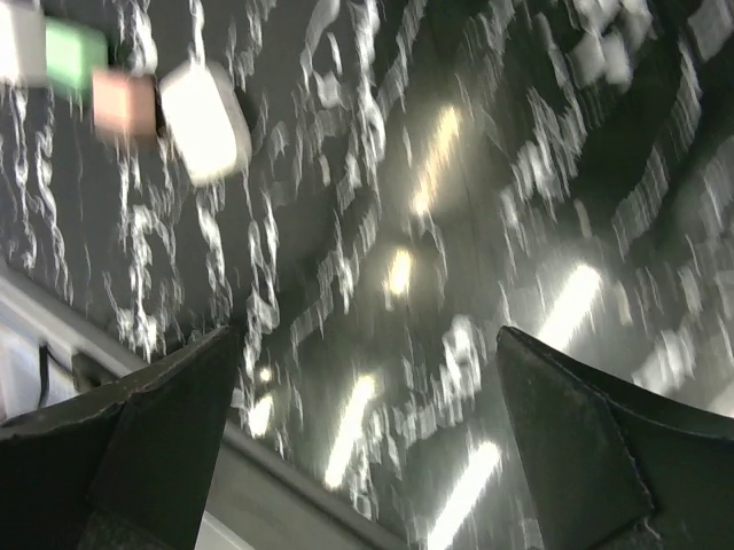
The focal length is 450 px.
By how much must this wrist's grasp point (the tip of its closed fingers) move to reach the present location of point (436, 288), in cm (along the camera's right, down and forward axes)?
(4.2, -1.4, 13.3)

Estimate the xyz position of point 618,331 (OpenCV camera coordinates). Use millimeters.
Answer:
(133, 28, 240)

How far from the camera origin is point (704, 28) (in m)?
0.186

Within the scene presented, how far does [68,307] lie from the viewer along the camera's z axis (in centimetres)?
50.4

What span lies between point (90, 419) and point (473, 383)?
248 millimetres

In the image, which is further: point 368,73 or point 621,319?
point 368,73

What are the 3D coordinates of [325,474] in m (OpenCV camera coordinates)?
(-0.040, 0.170, 0.389)

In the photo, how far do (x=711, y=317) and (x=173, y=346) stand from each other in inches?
16.58

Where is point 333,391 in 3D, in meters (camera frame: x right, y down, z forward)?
(-0.030, 0.087, 0.352)

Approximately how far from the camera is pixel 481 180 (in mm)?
248

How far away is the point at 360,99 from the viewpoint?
0.266 metres

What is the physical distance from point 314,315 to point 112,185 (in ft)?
0.747

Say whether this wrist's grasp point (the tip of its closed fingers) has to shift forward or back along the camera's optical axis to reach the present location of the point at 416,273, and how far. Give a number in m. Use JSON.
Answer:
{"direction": "forward", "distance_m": 0.136}

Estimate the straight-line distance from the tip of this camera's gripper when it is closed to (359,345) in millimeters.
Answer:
178

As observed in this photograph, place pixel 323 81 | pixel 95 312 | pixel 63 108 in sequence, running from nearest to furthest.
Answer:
pixel 323 81 → pixel 63 108 → pixel 95 312

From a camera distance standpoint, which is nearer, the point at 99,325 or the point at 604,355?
the point at 604,355

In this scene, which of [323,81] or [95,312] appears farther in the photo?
[95,312]

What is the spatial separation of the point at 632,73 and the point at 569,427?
181 mm

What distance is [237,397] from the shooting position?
0.410m

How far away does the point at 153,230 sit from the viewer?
39.2 cm

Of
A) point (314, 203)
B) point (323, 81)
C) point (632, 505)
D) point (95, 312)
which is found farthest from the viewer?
point (95, 312)

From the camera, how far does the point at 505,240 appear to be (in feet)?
0.829

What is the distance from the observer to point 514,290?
0.259 metres

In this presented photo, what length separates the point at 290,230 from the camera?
1.054 feet

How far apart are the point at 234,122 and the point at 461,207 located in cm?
16.4

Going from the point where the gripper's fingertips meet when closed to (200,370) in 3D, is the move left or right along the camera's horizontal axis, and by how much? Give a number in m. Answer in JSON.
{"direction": "left", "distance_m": 0.043}

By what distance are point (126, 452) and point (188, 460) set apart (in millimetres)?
30
